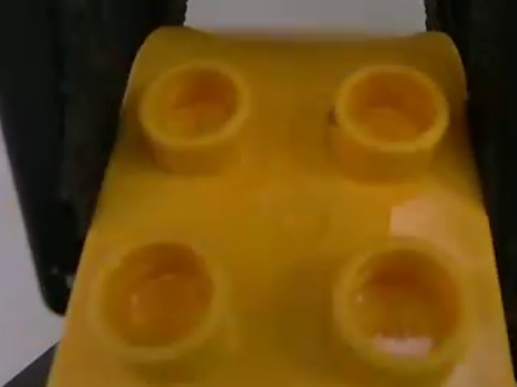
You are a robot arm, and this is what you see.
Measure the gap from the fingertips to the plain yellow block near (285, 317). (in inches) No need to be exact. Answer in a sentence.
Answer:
The distance from the fingertips to the plain yellow block near (285, 317) is 2 inches.
